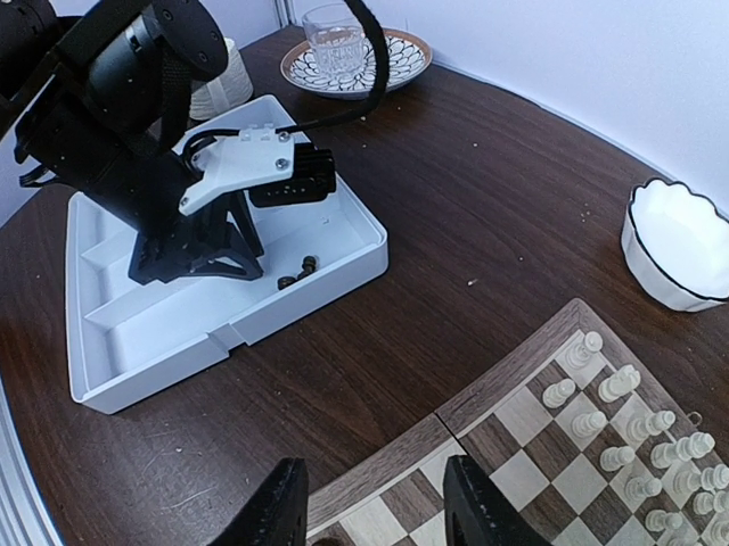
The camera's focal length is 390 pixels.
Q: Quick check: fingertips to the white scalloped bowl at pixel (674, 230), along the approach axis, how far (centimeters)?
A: Estimated 23.9 centimeters.
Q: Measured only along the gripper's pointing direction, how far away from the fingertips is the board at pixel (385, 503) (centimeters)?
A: It's 6.7 centimeters.
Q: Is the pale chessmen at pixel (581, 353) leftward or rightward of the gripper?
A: Right, no doubt.
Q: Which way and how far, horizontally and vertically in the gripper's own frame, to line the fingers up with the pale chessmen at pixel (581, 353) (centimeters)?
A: Go 14.0 centimeters right and 5.7 centimeters down.
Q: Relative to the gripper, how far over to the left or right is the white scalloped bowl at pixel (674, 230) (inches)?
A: 12.2 inches right, approximately.
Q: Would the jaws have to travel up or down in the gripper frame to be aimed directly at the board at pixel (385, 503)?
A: For pointing at the board at pixel (385, 503), the required vertical shift in gripper coordinates is down.
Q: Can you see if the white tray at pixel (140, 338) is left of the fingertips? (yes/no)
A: yes
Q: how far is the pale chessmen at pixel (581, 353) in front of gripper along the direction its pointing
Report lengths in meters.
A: About 0.126 meters.
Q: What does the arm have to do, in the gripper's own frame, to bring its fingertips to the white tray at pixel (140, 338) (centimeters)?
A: Move 20.5 centimeters left, 8.8 centimeters down and 18.5 centimeters forward.
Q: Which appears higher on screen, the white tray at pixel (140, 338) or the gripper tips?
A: In the image, the white tray at pixel (140, 338) appears higher than the gripper tips.
